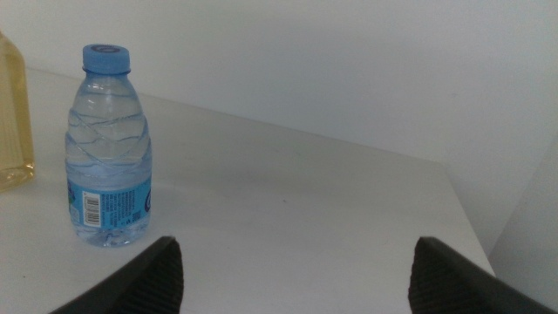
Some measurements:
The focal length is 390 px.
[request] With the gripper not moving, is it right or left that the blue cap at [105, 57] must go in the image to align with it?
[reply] right
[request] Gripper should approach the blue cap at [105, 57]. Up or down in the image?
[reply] up
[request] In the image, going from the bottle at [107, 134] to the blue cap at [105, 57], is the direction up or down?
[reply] up
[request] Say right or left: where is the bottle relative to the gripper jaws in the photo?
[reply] left
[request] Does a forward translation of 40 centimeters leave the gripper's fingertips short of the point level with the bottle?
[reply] no
